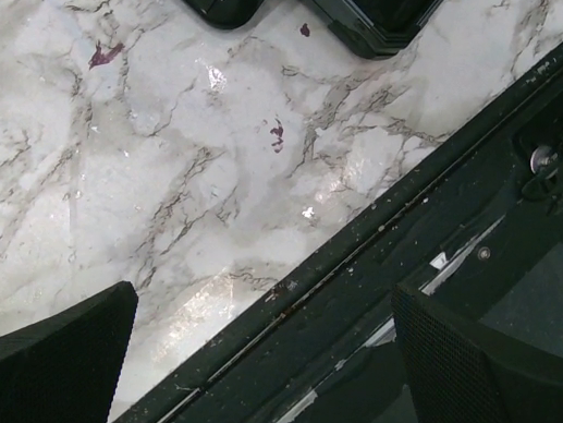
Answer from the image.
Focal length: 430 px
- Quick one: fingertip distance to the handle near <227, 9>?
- ~8.9 in
